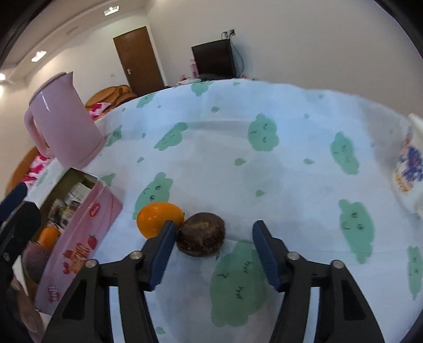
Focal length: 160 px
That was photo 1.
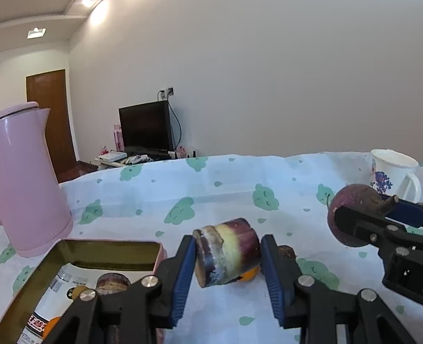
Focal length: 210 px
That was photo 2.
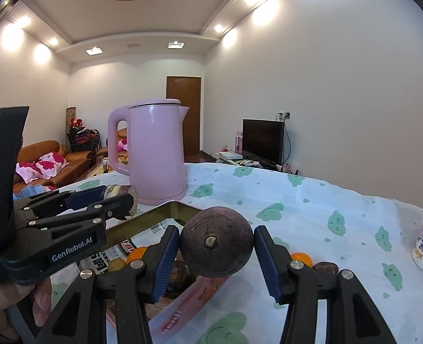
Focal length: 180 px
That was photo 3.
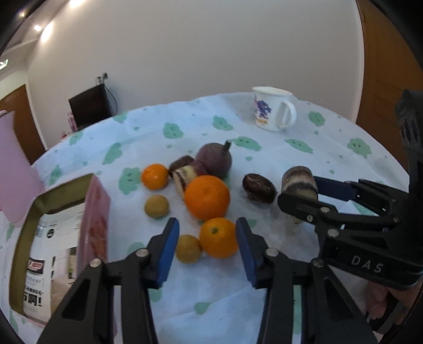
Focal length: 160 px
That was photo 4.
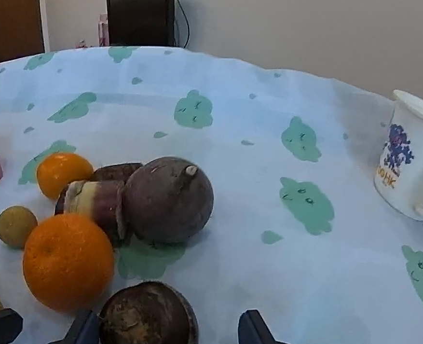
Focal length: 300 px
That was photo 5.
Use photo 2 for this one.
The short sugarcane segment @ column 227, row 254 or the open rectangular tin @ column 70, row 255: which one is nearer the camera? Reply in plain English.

Looking at the short sugarcane segment @ column 227, row 254 and the open rectangular tin @ column 70, row 255, the camera sits closer to the short sugarcane segment.

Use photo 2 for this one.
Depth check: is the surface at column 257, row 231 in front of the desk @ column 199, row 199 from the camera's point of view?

Yes.

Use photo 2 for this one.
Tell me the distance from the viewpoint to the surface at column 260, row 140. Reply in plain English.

The surface at column 260, row 140 sits 1435 millimeters from the camera.

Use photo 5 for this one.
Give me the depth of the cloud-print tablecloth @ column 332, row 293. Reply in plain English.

The distance from the camera to the cloud-print tablecloth @ column 332, row 293 is 153 millimeters.

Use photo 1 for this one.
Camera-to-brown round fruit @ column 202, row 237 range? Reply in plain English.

From the lens, the brown round fruit @ column 202, row 237 is about 109 millimeters away.

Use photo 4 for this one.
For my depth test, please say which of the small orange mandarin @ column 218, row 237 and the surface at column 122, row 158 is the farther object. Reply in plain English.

Of the small orange mandarin @ column 218, row 237 and the surface at column 122, row 158, the one with the larger depth is the surface at column 122, row 158.

